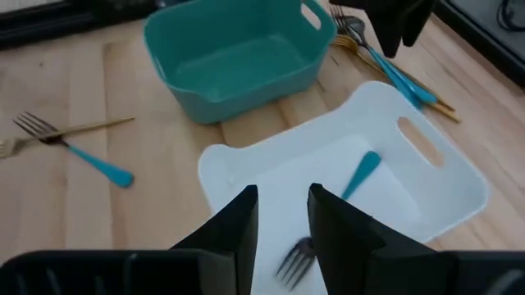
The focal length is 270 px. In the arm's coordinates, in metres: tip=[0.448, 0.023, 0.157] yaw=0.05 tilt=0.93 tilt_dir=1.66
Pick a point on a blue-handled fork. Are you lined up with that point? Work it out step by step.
Blue-handled fork: pixel (361, 171)
Going straight down, the gripper lands at: (282, 263)
Error right in the image ≈ 0.090 m
Error up in the image ≈ 0.092 m
Image right, in the arm's axes = (cos(yaw), sin(yaw)) = (cos(0.05), sin(0.05)) = (0.999, 0.050)
Image up, in the arm's axes = (-sin(yaw), cos(yaw)) = (-0.050, 0.999)
Move = error right × image right + error up × image up = 0.090 × (0.999, 0.050) + 0.092 × (-0.050, 0.999) = (0.085, 0.096) m
Target = tip + move = (0.448, 0.023) + (0.085, 0.096) = (0.533, 0.119) m
Distance to move = √(0.085² + 0.096²) = 0.128 m
Lined up (within 0.02 m)? 0.128 ≥ 0.02, so no
